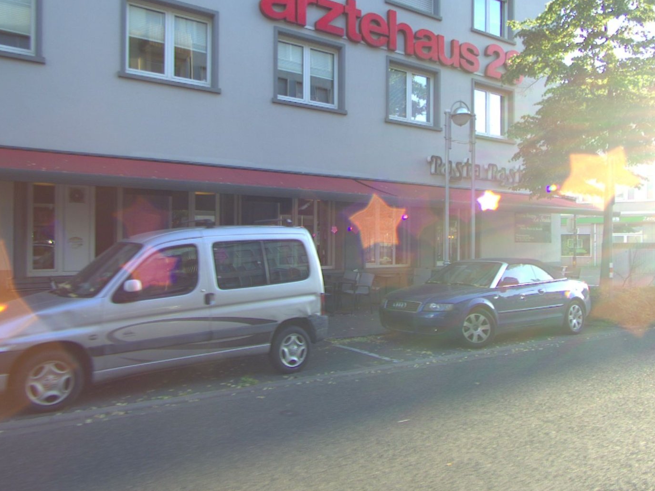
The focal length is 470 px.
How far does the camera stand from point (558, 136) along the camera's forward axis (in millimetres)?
11843

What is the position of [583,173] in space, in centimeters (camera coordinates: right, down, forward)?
(687, -187, 1325)

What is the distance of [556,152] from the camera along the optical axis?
12288 millimetres

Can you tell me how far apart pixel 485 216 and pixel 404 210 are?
3.15 metres

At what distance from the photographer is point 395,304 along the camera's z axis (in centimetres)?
775

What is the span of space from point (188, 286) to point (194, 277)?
4.7 inches

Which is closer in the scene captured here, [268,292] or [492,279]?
[268,292]

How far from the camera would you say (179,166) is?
28.1ft

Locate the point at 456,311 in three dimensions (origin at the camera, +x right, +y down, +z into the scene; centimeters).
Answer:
(196, 97, 739)

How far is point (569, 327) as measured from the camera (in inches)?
354

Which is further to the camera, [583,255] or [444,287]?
[583,255]

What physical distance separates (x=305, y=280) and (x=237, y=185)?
2.94 meters

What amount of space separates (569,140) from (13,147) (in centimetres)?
1177

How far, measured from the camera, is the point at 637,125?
1163 cm

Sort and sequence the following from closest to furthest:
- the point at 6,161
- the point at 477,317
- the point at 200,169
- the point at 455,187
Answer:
1. the point at 6,161
2. the point at 477,317
3. the point at 200,169
4. the point at 455,187

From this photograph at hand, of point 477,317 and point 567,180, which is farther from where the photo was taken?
point 567,180

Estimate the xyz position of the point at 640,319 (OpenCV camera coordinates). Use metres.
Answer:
(6.33, 1.44, 10.12)

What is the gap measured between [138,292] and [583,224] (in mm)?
40714

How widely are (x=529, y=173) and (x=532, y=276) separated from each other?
16.0 feet

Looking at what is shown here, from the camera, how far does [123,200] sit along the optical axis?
8.80 metres

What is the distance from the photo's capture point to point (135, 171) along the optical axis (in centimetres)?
731

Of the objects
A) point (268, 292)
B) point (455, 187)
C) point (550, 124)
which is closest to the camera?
point (268, 292)

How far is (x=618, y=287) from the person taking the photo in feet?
35.5
